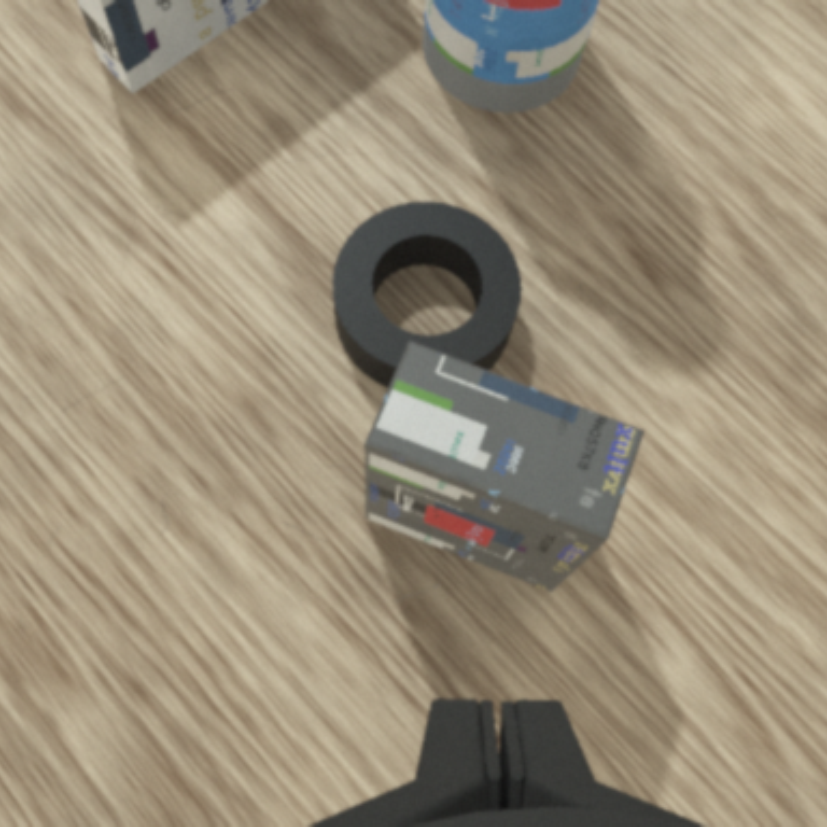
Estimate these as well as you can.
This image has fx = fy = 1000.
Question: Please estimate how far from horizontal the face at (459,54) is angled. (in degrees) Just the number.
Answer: 90

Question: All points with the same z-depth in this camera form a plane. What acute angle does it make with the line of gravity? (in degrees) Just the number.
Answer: 71

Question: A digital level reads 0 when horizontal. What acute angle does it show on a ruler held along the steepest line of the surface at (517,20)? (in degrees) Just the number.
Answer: 90

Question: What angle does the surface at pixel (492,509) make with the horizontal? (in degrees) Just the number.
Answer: 90

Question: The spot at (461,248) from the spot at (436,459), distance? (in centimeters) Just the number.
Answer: 10

